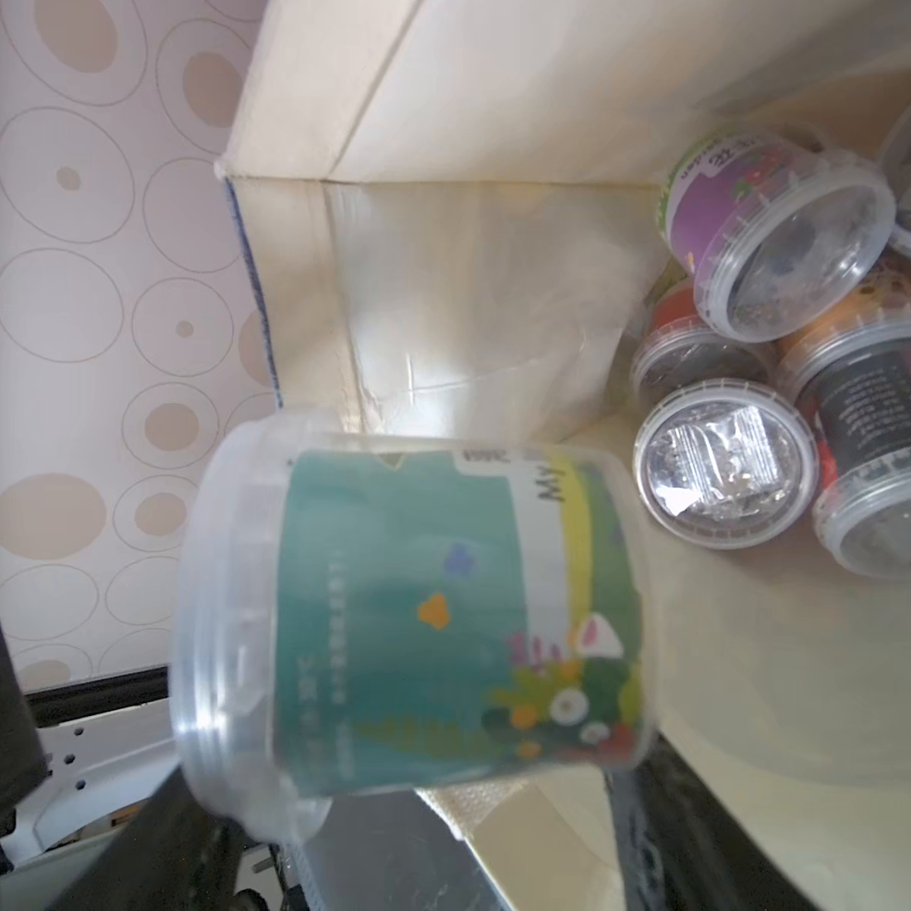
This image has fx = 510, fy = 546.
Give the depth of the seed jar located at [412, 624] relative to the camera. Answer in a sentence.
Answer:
The range from the camera to the seed jar located at [412, 624] is 6.7 centimetres.
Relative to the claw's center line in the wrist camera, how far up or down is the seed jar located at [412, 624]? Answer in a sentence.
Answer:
In the wrist view, the vertical jog that puts the tool tip in line with the seed jar located at [412, 624] is 3.9 centimetres up.
